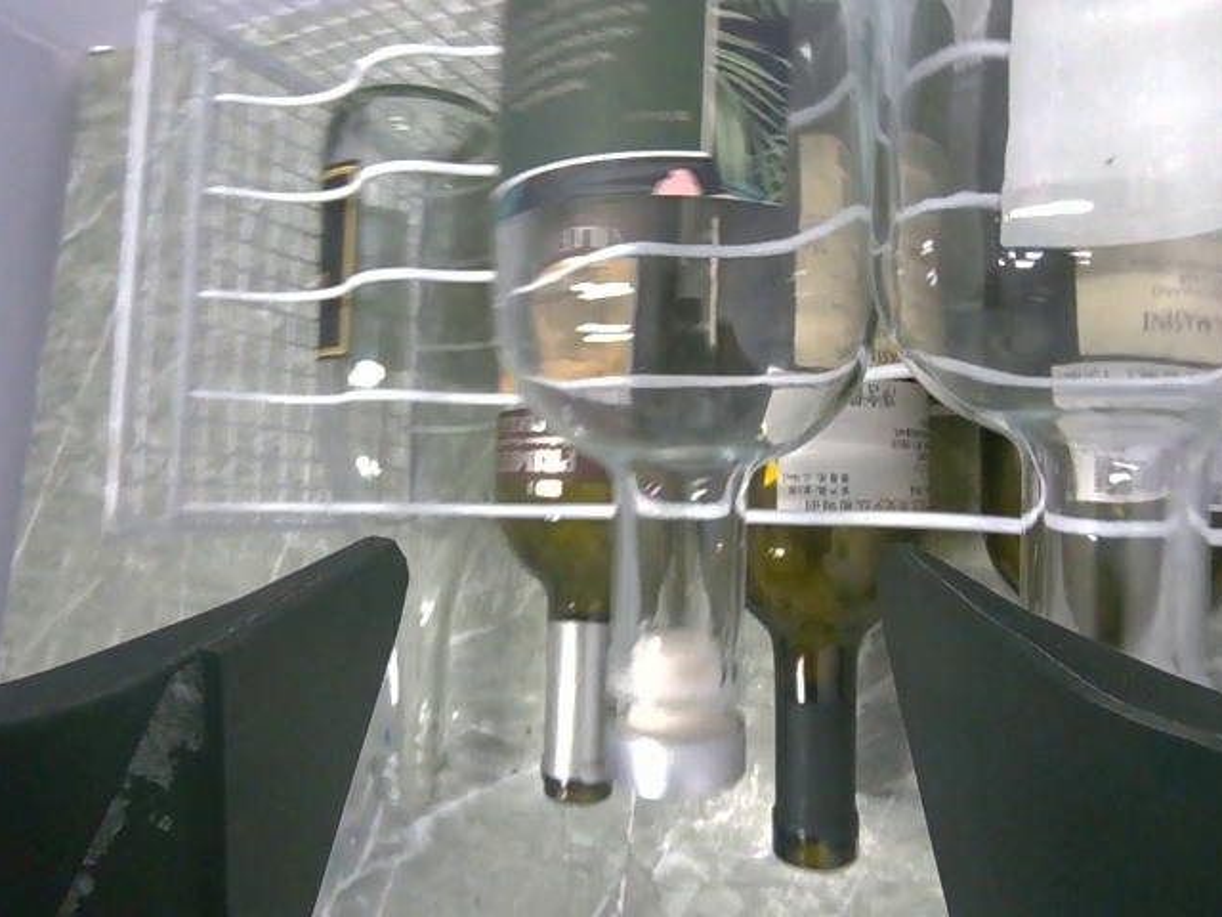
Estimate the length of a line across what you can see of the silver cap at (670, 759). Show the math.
True size ≈ 3.0 cm
Edge pixels: (615, 763), (744, 754)
Size in pixels = √((744 − 615)² + (763 − 754)²) = 129 px
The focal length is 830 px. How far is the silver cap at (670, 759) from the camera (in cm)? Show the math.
Depth = focal length × true size / size in pixels = 830 × 3.0 / 129 = 19.3 cm
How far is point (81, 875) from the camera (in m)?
0.071
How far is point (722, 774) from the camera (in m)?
0.188
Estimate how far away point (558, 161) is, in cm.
17.4
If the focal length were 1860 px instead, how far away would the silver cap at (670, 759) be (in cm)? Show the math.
Depth = focal length × true size / size in pixels = 1860 × 3.0 / 129 = 43.3 cm
